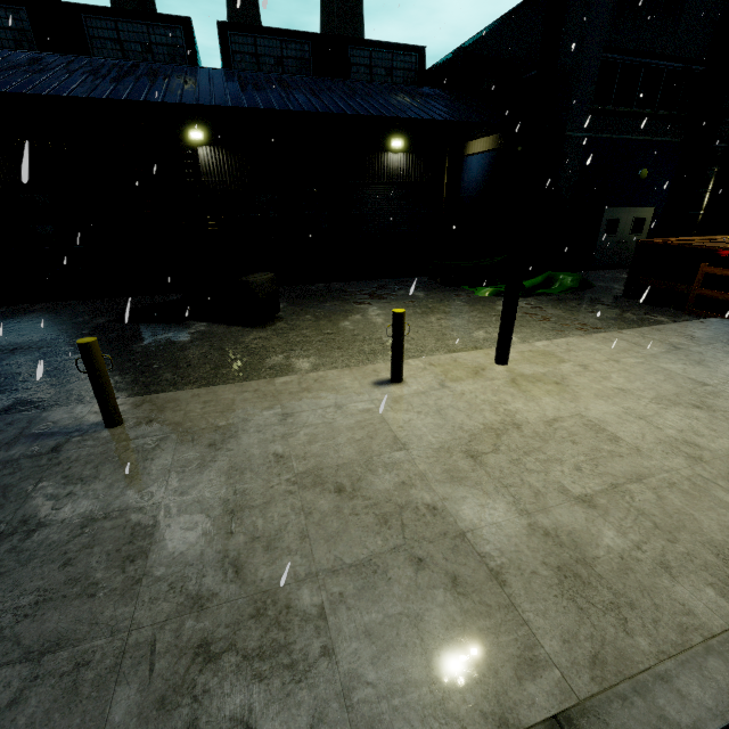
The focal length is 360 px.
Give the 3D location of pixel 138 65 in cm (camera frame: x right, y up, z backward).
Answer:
(-876, 1159, -1412)

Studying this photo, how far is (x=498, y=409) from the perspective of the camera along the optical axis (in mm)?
5129

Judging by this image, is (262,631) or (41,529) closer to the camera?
(262,631)

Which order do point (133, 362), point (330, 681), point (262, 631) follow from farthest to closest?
point (133, 362)
point (262, 631)
point (330, 681)

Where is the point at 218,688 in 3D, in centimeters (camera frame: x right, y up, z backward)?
(-88, -195, -219)

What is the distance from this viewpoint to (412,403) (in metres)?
5.29

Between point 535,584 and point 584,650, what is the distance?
47 cm

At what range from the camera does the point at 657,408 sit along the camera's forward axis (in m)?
5.12

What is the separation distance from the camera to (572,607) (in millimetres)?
2611

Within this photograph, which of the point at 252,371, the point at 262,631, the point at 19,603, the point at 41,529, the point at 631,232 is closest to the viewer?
the point at 262,631

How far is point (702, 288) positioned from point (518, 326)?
5032 millimetres

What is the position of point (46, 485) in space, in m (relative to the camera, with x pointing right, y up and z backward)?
(-3.31, -1.26, -3.79)

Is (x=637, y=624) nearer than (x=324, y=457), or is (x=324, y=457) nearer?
(x=637, y=624)

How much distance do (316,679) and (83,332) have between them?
383 inches

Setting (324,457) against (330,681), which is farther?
(324,457)

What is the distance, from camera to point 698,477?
3828 millimetres

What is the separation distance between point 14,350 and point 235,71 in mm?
14584

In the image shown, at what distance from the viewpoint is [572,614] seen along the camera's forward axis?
2568 millimetres

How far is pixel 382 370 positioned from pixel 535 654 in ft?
14.6

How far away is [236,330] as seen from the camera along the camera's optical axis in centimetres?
888

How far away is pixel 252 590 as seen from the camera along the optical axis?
274 cm

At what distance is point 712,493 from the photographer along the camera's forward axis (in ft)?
11.9

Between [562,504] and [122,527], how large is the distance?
4094mm
